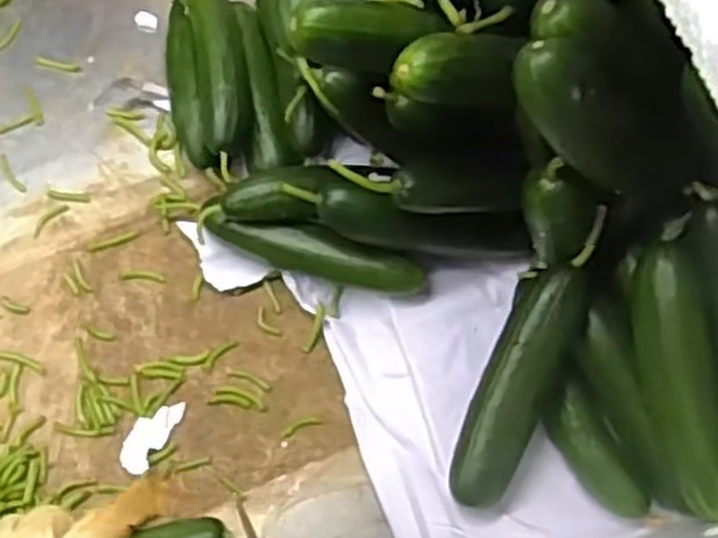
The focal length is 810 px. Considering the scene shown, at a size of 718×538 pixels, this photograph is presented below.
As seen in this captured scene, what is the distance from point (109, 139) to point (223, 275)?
0.395ft

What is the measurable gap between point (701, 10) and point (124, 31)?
0.401m

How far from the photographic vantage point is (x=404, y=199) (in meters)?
0.409

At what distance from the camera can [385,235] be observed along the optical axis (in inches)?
17.42

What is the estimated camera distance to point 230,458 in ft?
1.460

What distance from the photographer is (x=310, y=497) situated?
0.445 meters

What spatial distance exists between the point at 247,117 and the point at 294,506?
0.750 feet

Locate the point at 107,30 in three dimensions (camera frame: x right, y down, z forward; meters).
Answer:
(-0.172, -0.162, 0.540)

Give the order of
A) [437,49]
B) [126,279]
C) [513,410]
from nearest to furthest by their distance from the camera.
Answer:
1. [437,49]
2. [513,410]
3. [126,279]

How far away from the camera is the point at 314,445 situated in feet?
1.512

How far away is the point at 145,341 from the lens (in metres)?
0.462

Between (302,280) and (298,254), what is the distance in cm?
2.5

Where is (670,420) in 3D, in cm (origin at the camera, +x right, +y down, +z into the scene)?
(14.0, 7.2, 41.6)

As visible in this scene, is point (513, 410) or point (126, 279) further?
point (126, 279)

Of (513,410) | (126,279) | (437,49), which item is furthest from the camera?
(126,279)

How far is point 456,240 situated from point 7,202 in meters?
0.268

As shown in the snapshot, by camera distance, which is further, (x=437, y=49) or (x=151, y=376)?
(x=151, y=376)

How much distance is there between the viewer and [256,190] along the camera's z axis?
1.462 feet

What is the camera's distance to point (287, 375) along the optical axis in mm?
472

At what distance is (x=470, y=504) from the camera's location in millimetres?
423

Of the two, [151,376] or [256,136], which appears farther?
[256,136]

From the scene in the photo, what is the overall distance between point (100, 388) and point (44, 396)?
0.032 m

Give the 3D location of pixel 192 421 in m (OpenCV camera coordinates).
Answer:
(-0.095, 0.086, 0.447)
